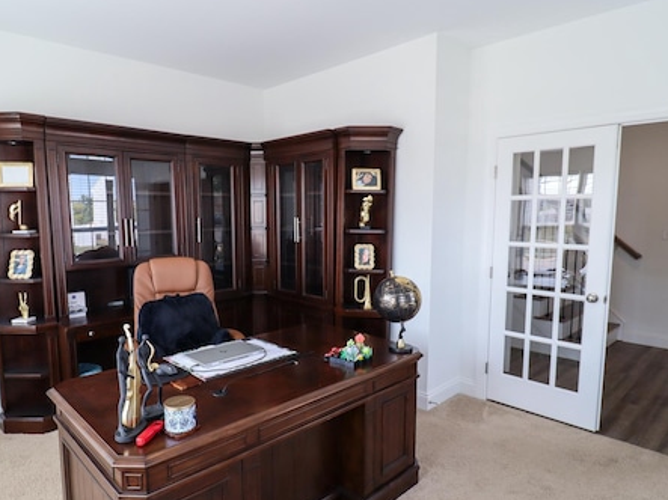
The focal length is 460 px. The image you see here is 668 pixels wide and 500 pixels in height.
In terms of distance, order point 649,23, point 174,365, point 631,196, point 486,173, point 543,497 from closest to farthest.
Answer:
point 174,365
point 543,497
point 649,23
point 486,173
point 631,196

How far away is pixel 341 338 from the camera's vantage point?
2.56m

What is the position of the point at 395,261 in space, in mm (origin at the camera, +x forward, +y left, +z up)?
(3646, -469, -95)

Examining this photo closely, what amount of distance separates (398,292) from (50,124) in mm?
2436

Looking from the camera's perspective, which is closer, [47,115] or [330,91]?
[47,115]

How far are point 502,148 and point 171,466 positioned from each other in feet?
10.3

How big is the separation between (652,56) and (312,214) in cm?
238

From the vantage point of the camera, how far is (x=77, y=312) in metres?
3.21

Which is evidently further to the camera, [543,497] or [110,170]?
[110,170]

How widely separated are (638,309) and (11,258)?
6023 millimetres

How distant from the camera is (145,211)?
11.3ft

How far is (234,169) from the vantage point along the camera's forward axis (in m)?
3.98

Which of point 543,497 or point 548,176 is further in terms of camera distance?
point 548,176

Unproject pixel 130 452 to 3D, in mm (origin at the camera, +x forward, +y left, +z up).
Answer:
(1312, 610, -607)

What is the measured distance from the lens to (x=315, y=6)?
9.24 feet

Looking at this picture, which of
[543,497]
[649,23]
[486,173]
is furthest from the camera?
[486,173]

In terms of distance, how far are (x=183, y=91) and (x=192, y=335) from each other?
7.64ft

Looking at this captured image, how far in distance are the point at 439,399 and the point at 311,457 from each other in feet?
5.72

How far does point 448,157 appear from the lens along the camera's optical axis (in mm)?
3526

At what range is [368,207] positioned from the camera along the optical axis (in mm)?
3653

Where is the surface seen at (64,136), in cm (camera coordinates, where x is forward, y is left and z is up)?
(297, 178, 75)

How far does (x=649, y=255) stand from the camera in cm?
527

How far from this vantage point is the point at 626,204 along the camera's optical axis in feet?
17.7
